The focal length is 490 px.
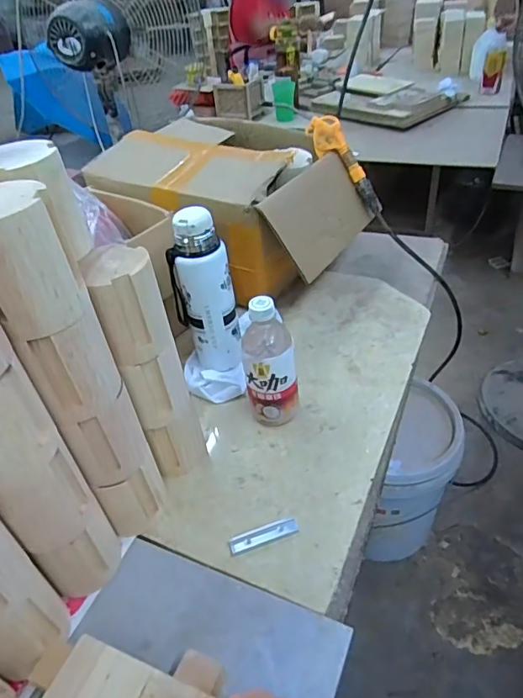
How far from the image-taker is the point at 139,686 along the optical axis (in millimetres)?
424

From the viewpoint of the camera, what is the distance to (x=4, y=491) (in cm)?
39.8

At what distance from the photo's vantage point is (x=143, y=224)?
2.737 ft

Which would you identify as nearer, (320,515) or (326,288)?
(320,515)

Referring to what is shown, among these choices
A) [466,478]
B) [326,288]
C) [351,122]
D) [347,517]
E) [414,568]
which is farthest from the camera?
[351,122]

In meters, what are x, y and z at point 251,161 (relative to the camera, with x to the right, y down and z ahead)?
(-0.017, -0.323, 0.847)

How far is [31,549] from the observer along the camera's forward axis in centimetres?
45.4

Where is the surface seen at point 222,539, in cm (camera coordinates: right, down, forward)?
(-4.5, 21.7, 55.9)

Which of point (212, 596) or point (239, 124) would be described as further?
point (239, 124)

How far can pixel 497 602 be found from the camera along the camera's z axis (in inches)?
45.44

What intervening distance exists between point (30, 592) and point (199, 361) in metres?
0.41

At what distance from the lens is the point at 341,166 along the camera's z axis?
0.89 meters

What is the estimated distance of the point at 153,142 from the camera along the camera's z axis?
925mm

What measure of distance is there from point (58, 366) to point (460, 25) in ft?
8.76

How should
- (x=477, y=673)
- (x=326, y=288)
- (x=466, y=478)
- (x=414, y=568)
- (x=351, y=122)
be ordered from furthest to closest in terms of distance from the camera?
(x=351, y=122), (x=466, y=478), (x=414, y=568), (x=477, y=673), (x=326, y=288)

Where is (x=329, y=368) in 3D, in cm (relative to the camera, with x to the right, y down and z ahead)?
(10.5, 3.1, 75.9)

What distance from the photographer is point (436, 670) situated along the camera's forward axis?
41.05 inches

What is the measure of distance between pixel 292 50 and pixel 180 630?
2.41 metres

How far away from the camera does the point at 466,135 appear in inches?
66.73

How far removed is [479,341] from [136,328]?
1736mm

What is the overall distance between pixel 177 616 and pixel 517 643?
0.94m

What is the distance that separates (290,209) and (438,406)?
2.037 feet

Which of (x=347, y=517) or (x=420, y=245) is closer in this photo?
(x=347, y=517)
